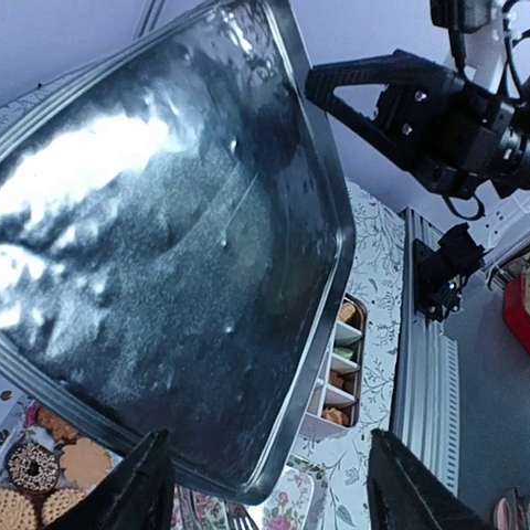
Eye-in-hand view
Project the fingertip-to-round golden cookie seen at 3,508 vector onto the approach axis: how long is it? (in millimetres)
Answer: 32
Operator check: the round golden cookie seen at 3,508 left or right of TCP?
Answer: left
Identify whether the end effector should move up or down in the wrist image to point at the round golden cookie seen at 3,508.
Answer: down
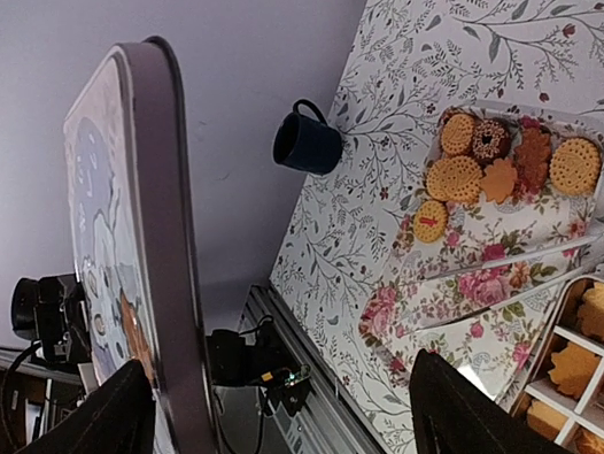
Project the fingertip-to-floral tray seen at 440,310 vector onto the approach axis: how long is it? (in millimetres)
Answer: 206
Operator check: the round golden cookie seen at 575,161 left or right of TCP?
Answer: right
